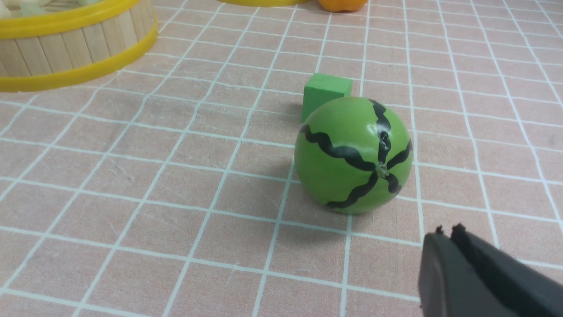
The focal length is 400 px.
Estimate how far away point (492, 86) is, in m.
0.40
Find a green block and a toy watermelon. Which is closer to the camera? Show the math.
Green block: pixel (327, 87), depth ≈ 32.9 cm
Toy watermelon: pixel (352, 143), depth ≈ 22.9 cm
Depths: 22.9 < 32.9
Closer to the camera: toy watermelon
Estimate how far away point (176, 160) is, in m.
0.32
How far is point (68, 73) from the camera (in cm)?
38.3
